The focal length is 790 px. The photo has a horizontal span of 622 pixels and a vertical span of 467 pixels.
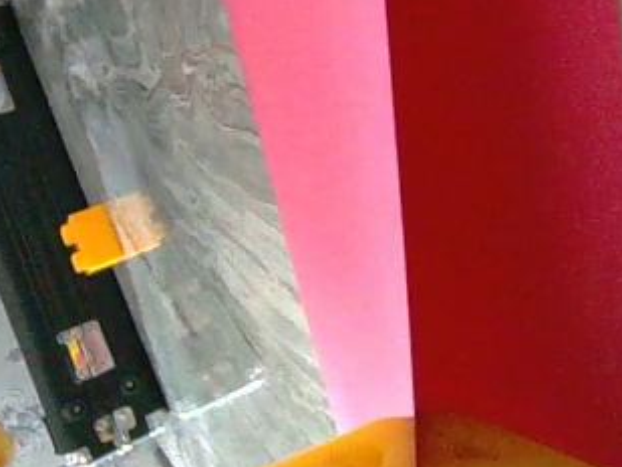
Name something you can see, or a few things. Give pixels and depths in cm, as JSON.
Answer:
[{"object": "black box", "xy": [27, 218], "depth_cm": 50.1}]

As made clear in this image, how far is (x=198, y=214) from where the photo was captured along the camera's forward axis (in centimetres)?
24.1

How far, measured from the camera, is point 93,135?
1.247 ft

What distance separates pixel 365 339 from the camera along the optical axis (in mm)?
146

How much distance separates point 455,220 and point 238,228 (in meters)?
0.127

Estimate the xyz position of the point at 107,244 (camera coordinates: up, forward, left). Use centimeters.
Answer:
(-0.5, 43.7, 10.7)

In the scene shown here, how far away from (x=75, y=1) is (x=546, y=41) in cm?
26.1

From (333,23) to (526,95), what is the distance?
0.045 m

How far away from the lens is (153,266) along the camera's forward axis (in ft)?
1.170

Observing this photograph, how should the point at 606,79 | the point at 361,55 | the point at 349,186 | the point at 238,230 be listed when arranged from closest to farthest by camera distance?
the point at 606,79
the point at 361,55
the point at 349,186
the point at 238,230

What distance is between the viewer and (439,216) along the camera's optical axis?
83 mm

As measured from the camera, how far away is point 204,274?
0.264 metres

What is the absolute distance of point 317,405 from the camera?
0.199 meters

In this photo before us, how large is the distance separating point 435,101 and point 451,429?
35 mm

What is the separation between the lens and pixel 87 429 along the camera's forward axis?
0.498 meters

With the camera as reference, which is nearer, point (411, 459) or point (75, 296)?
point (411, 459)

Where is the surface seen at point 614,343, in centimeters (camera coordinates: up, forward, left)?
(-1.1, 7.8, -3.1)

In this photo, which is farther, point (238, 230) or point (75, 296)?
point (75, 296)
